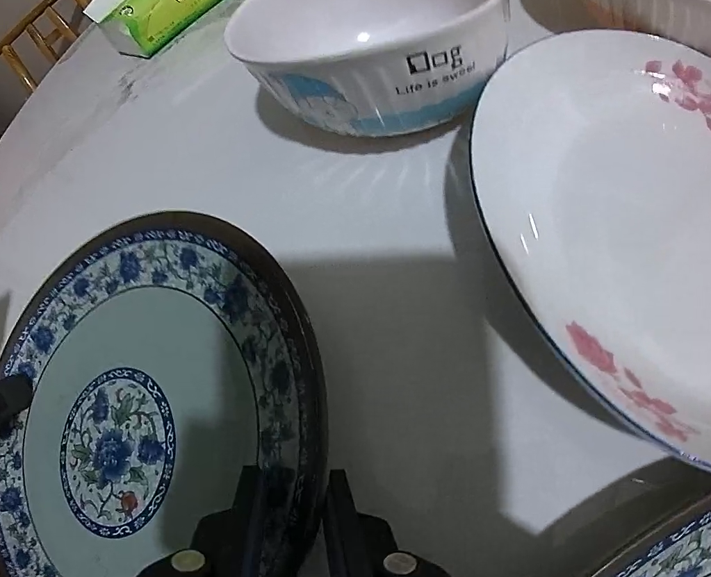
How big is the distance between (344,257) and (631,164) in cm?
12.3

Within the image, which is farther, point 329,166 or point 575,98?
point 329,166

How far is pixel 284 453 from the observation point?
0.12m

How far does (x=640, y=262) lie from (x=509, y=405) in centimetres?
6.9

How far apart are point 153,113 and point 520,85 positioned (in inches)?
9.46

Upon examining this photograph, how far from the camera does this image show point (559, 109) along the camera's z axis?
0.14m

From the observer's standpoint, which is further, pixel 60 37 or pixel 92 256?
pixel 60 37

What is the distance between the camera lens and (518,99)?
13.7cm

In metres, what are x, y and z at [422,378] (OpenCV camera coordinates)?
(0.021, 0.027, 0.130)

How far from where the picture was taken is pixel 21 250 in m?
0.26

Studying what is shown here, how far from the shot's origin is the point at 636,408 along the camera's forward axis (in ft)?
0.28

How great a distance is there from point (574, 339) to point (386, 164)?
104 millimetres

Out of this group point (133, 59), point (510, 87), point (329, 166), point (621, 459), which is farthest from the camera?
point (133, 59)

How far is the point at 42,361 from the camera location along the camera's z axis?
0.569ft

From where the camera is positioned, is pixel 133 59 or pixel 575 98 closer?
pixel 575 98

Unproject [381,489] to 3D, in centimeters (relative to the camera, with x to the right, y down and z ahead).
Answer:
(0.9, 5.9, 11.7)

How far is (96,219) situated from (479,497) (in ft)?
0.82

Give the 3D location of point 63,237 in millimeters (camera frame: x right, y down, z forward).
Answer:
(-190, -43, 236)

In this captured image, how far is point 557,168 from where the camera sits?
142 mm

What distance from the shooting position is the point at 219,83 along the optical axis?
0.25m

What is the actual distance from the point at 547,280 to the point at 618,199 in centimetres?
5.8

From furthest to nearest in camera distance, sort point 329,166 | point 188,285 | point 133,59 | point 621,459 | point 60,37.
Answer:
point 60,37
point 133,59
point 329,166
point 188,285
point 621,459

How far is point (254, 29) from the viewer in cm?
16.0
